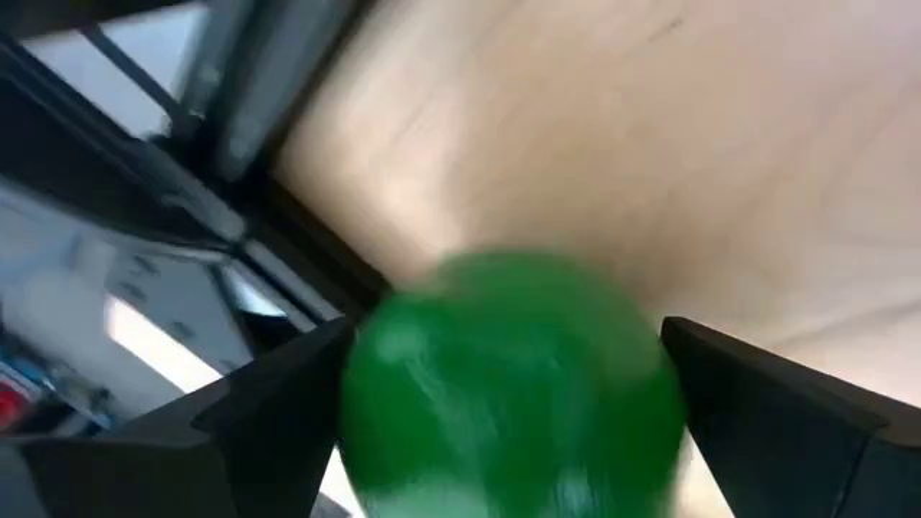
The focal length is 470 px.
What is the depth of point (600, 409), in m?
0.07
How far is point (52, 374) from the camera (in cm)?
292.0
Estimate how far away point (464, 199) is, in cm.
10.6
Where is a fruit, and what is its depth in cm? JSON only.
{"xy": [511, 383], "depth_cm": 6.8}
